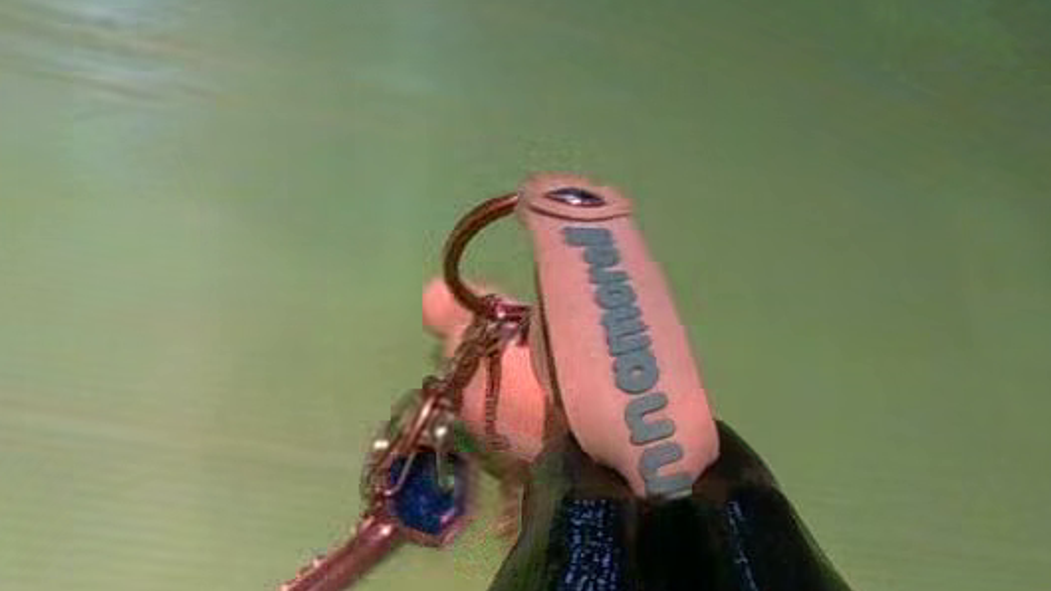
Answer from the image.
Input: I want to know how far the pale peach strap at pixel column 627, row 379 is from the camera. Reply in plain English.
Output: In camera coordinates, the pale peach strap at pixel column 627, row 379 has a depth of 3.5 in.
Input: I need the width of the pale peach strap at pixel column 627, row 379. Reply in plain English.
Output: The pale peach strap at pixel column 627, row 379 measures 0.6 in across.
